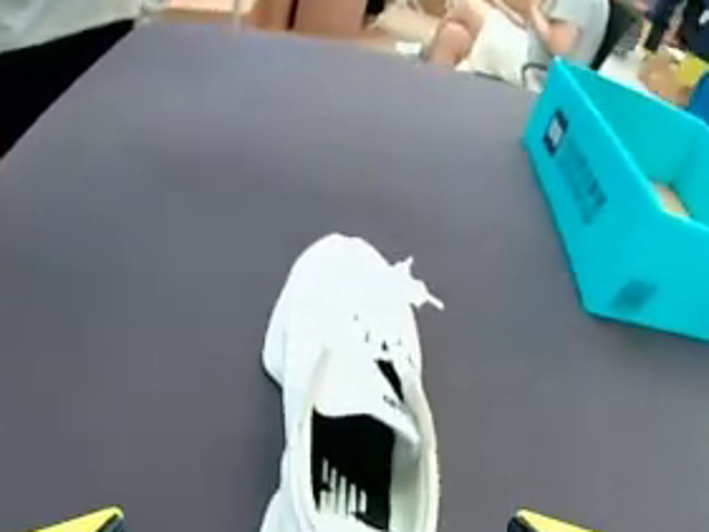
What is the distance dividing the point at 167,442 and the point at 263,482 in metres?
0.069

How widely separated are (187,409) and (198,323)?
0.253 ft

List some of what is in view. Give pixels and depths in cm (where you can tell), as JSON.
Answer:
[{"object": "worktop", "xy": [61, 288], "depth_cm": 38.9}, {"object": "dark insole", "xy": [354, 467]}, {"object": "shoe", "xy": [349, 417]}]

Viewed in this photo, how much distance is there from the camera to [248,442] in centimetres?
33.2

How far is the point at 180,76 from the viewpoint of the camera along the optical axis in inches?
27.43

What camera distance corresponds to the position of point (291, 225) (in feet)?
1.645

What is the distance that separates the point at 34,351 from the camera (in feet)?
1.119

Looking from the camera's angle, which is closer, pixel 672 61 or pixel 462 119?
pixel 462 119

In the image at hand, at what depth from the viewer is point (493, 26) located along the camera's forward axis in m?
1.868

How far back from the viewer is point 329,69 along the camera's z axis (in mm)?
801

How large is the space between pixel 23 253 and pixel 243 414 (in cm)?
25.4

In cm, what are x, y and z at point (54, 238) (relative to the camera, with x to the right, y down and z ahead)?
(-26.9, -3.1, 42.7)

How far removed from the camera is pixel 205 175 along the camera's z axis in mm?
534

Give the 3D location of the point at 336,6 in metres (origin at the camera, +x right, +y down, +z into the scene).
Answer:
(-0.082, -1.522, 2.844)

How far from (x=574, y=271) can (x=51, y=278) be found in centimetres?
51.4

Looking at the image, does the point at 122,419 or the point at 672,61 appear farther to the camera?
the point at 672,61

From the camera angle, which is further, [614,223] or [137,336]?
[614,223]

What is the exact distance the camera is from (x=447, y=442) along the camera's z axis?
14.36 inches
